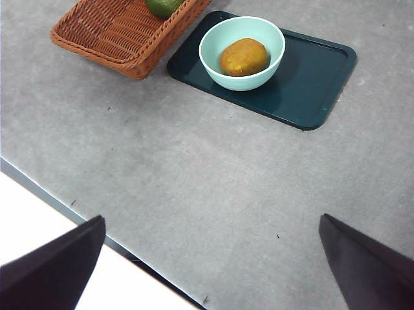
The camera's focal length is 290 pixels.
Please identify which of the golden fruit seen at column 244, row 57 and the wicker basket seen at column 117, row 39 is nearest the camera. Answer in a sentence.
Looking at the golden fruit seen at column 244, row 57 and the wicker basket seen at column 117, row 39, what sits nearer the lens is the golden fruit.
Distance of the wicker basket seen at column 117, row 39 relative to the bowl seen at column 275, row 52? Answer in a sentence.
The straight-line distance between the bowl seen at column 275, row 52 and the wicker basket seen at column 117, row 39 is 29 centimeters.
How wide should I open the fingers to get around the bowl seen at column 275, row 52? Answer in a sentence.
Measured across, the bowl seen at column 275, row 52 comes to 12 centimeters.
